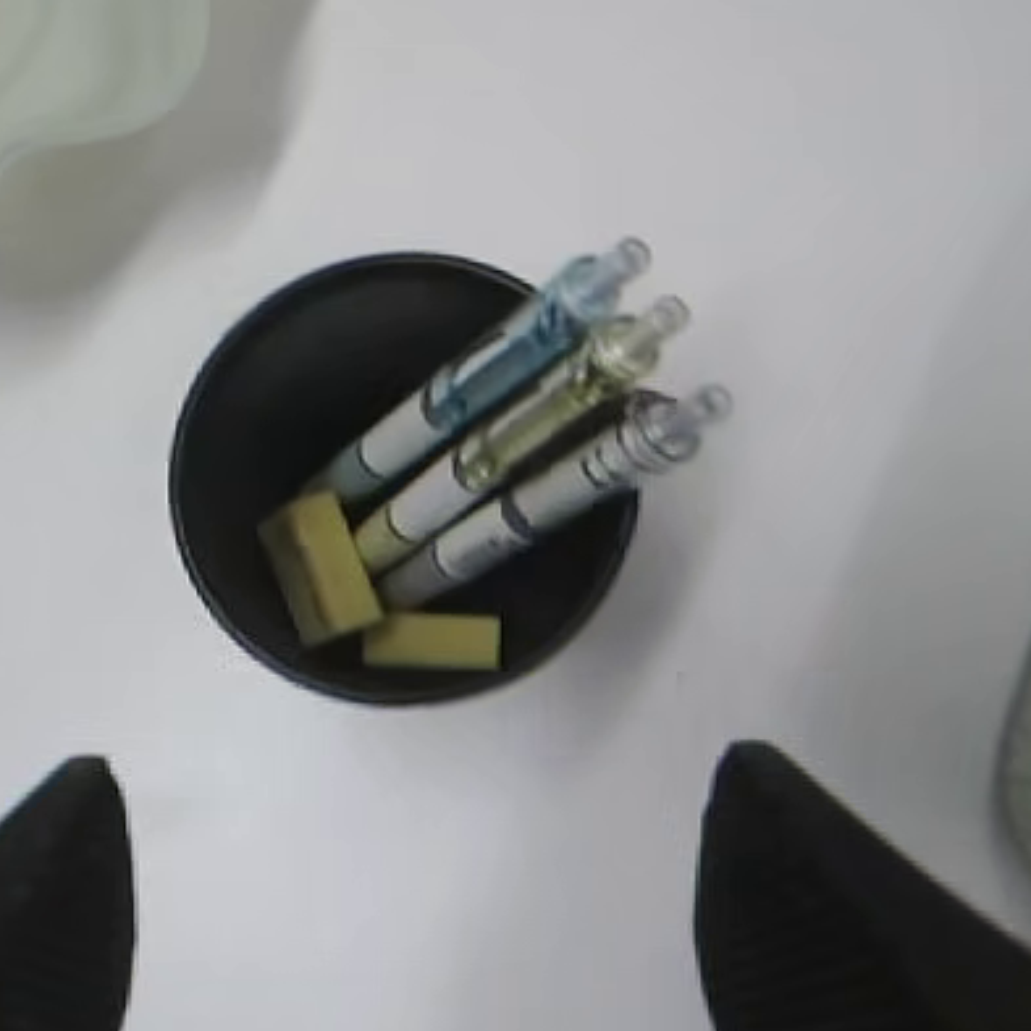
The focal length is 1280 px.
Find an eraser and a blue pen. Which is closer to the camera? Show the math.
Eraser: pixel (410, 641), depth ≈ 29.0 cm
Blue pen: pixel (549, 326), depth ≈ 21.7 cm
Depths: 21.7 < 29.0
Answer: blue pen
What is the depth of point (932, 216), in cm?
32.4
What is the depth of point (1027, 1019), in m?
0.076
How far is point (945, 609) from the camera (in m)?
0.311
